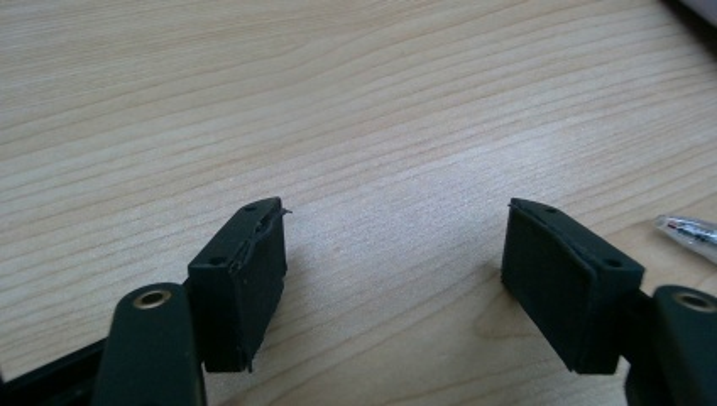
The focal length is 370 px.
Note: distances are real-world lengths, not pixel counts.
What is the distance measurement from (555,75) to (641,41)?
0.048m

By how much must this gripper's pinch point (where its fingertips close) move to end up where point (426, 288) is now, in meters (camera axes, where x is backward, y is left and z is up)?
(0.009, -0.010, -0.017)

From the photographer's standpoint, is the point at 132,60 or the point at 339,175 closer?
the point at 339,175

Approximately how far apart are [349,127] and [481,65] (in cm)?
6.3

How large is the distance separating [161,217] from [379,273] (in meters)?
0.071

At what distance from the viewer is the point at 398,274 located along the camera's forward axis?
0.107m

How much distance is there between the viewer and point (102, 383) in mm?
50

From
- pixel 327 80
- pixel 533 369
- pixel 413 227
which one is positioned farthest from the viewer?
pixel 327 80

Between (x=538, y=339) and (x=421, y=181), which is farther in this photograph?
(x=421, y=181)

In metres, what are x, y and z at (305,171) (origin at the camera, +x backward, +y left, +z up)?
(-0.124, 0.018, 0.011)

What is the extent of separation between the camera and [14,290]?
0.343 ft

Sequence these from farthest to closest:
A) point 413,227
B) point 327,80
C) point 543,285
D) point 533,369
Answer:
point 327,80 > point 413,227 > point 533,369 > point 543,285

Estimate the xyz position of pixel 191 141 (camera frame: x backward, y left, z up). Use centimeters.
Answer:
(-13.1, 6.0, 2.2)

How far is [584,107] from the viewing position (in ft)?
0.456

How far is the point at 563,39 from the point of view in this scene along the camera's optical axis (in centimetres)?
15.9

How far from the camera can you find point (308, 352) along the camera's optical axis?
0.096 m

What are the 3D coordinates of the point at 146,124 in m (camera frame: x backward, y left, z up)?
(-0.135, 0.079, 0.029)

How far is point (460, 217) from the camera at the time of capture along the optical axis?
11.6 cm

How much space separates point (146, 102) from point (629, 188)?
17.7 cm

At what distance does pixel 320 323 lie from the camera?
0.328 ft

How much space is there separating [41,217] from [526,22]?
7.99 inches

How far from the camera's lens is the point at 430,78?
0.481 feet

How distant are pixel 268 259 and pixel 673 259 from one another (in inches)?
4.63

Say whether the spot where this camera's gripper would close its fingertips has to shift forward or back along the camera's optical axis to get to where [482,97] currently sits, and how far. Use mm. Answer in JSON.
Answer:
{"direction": "forward", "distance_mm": 28}

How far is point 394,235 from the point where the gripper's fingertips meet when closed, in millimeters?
3

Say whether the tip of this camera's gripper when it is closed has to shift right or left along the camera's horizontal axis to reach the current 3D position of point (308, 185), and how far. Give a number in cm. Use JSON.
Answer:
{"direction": "left", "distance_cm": 2.6}
